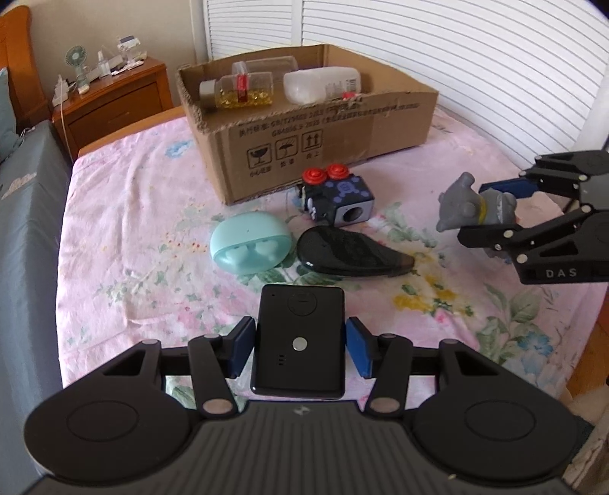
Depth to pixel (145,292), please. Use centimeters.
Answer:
18.7 centimeters or so.
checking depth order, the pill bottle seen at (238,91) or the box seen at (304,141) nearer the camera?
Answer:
Closer: the box
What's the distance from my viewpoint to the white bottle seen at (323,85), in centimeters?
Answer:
I'd say 29.4 centimeters.
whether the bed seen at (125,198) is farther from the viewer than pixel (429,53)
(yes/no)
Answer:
No
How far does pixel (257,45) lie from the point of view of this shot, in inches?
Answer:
Close to 33.1 inches.
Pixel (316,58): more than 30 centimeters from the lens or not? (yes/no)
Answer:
Yes
